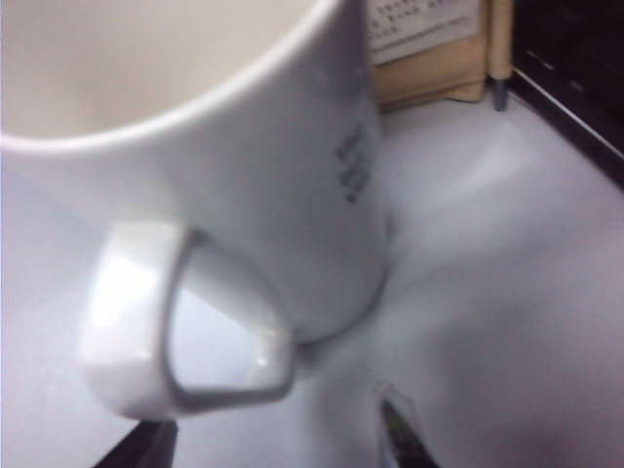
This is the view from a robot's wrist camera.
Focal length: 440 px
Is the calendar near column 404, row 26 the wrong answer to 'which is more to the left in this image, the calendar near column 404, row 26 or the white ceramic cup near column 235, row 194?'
yes
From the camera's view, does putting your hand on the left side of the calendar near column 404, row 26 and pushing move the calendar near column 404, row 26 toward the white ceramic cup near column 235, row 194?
no
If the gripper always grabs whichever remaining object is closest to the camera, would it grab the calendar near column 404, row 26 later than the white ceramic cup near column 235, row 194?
yes
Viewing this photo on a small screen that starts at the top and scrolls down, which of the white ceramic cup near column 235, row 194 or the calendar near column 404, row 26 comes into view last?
the white ceramic cup
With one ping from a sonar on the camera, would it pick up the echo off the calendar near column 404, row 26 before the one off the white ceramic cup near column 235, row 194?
no
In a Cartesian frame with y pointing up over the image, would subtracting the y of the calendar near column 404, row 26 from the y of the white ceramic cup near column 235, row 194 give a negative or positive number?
negative
